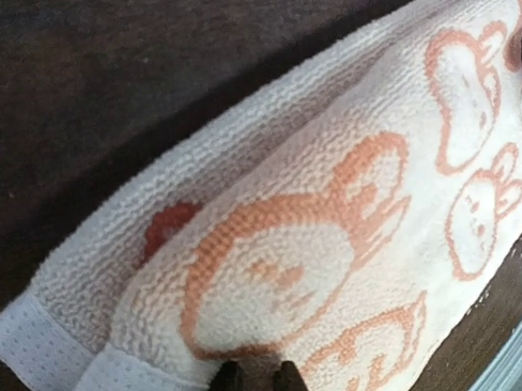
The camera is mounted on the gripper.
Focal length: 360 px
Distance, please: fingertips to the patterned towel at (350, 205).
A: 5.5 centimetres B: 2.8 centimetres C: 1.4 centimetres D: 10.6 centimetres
A
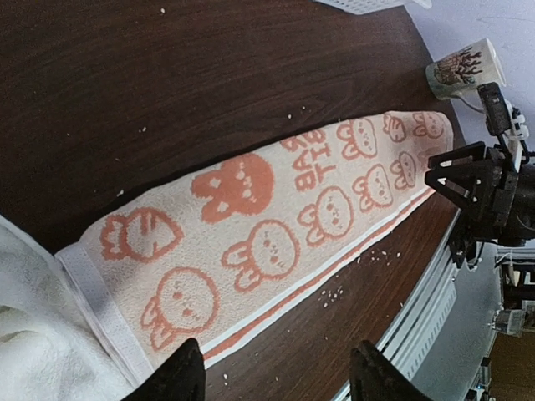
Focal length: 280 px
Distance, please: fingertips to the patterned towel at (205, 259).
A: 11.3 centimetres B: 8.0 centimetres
A
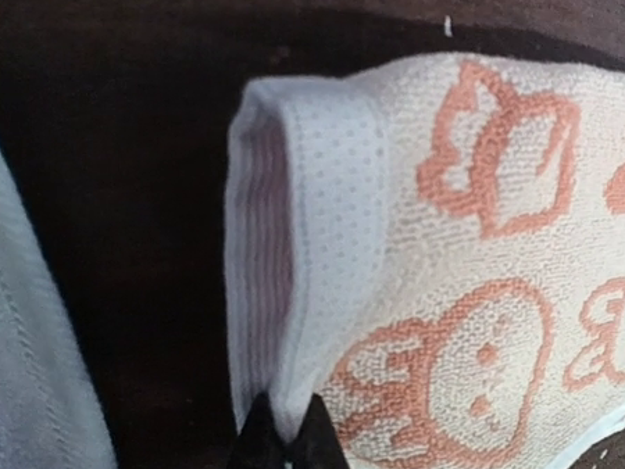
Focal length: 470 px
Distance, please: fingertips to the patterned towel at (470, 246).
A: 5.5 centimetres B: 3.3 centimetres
A
